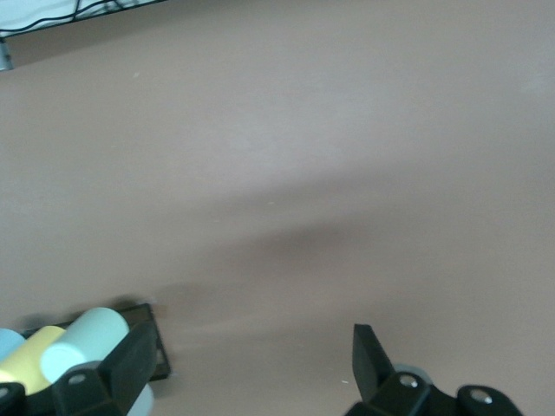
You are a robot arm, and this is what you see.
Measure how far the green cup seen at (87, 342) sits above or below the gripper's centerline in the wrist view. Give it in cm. down 13.2
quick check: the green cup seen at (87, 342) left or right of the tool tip left
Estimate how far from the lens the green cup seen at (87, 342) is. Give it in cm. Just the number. 40.8
